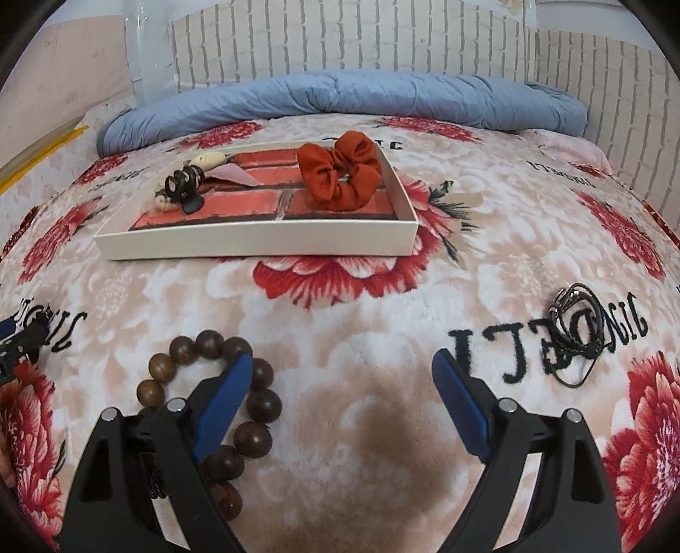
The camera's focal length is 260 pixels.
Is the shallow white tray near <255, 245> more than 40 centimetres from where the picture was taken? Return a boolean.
false

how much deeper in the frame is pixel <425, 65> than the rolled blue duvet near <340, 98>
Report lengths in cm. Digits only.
20.1

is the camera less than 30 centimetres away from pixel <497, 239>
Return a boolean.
true

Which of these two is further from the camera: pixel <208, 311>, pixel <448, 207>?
pixel <448, 207>

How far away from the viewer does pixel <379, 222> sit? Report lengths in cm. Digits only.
18.9

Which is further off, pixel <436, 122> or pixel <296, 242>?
pixel <436, 122>

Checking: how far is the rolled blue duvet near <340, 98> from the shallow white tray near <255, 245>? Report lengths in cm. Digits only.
68.0

